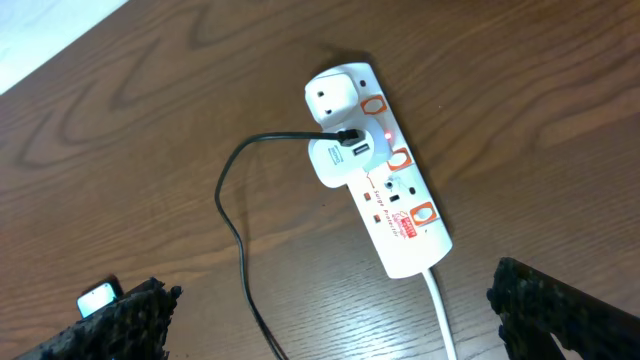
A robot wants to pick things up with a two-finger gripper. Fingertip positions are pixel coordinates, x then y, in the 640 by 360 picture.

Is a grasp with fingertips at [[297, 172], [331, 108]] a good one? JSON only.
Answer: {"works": true}

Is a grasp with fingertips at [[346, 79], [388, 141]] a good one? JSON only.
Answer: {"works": false, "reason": "finger_hits_object"}

